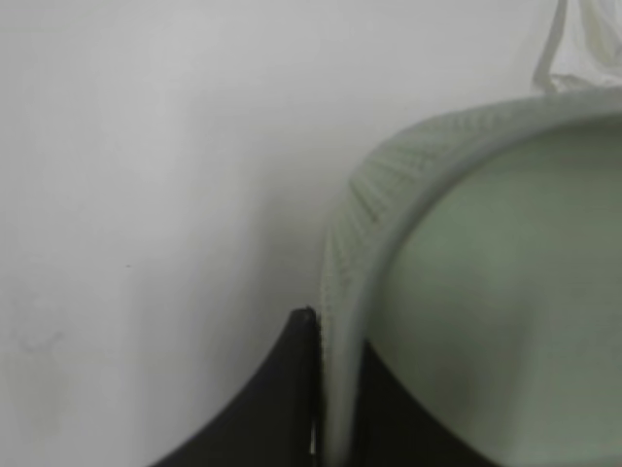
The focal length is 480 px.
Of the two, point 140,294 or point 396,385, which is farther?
point 140,294

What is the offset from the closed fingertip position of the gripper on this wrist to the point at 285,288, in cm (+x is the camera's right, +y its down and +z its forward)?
(-1.5, -0.3, 8.6)

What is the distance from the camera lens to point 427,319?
0.17 metres

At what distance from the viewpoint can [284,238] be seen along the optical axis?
7.97 inches

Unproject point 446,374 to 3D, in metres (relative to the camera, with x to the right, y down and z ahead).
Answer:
(0.047, 0.054, 0.168)

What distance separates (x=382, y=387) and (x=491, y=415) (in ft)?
0.37

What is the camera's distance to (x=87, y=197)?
19.1 centimetres

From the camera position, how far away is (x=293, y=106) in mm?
194

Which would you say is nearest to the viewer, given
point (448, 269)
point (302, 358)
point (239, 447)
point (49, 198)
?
point (239, 447)

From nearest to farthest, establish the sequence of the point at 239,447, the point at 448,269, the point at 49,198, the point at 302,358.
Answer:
the point at 239,447, the point at 302,358, the point at 448,269, the point at 49,198

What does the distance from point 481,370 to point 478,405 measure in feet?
0.04

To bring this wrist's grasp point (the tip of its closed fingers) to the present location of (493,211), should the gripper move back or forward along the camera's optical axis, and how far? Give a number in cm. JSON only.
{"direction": "forward", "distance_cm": 4.3}

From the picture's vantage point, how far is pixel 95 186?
0.19m

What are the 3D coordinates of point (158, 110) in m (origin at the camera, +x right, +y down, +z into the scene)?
(-0.061, -0.043, 0.189)

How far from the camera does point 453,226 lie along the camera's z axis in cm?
16.2

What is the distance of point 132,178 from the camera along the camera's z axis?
0.19 m

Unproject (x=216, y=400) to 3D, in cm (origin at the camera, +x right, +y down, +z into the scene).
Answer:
(-4.3, 7.9, 21.1)

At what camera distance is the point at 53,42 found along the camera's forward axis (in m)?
0.18

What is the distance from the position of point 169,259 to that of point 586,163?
0.528 feet

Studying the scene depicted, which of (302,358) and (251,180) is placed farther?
(251,180)

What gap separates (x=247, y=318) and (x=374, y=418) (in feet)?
0.46

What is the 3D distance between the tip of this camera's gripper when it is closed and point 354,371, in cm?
3.3

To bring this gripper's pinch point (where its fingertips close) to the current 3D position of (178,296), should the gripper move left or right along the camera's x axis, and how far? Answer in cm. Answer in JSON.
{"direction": "left", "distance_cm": 5.9}

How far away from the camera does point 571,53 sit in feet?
0.64

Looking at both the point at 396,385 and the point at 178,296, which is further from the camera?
the point at 178,296

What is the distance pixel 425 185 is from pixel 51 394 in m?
0.18

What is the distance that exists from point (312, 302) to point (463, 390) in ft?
0.23
